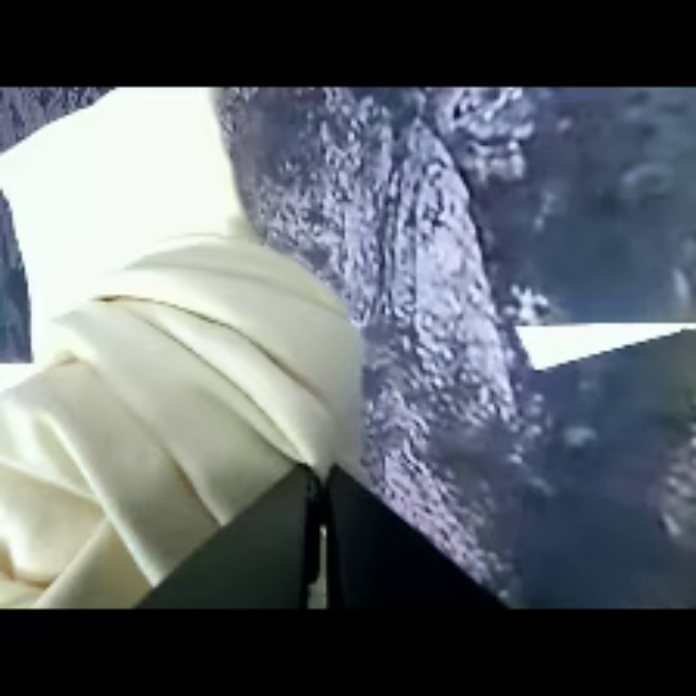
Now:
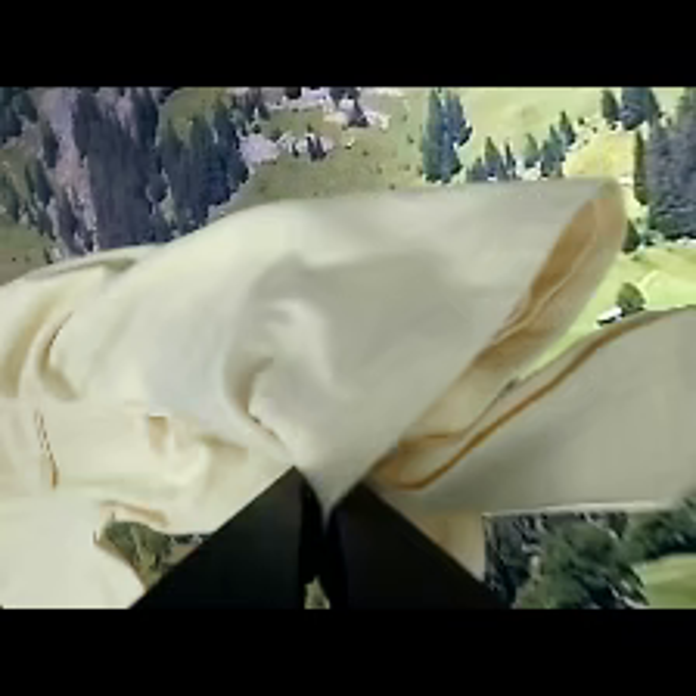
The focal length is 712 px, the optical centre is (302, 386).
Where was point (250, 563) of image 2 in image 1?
on the gripper
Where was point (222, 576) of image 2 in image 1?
on the gripper
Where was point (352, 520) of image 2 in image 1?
on the gripper
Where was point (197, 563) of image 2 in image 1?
on the gripper
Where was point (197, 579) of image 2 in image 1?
on the gripper
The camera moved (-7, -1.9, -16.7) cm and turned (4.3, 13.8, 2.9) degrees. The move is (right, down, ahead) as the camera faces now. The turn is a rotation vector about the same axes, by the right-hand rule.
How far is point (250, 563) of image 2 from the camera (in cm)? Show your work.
In image 1: it moves with the camera, so can't triangulate
Depth ≈ 14.1 cm
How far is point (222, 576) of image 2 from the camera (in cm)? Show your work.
In image 1: it moves with the camera, so can't triangulate
Depth ≈ 13.5 cm
